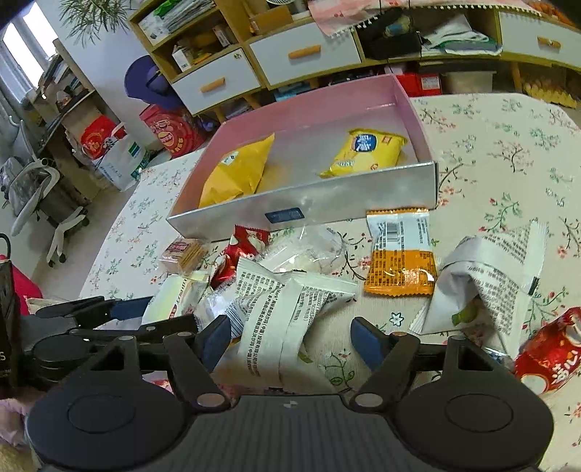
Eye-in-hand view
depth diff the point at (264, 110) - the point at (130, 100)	-911 millimeters
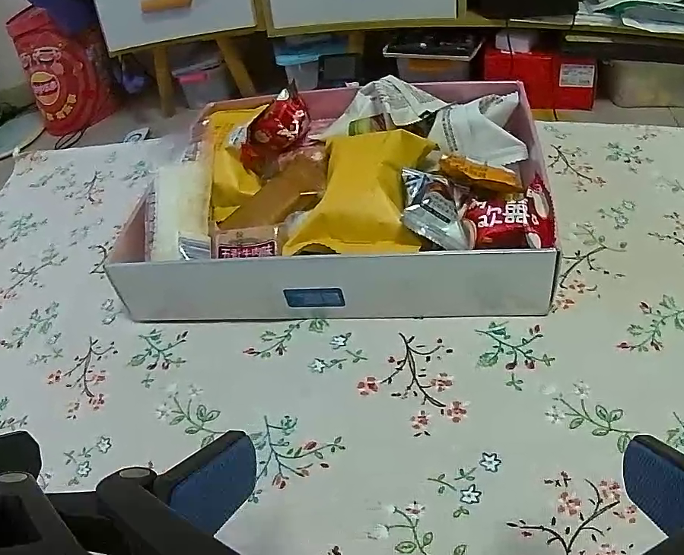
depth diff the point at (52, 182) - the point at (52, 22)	-645 millimeters
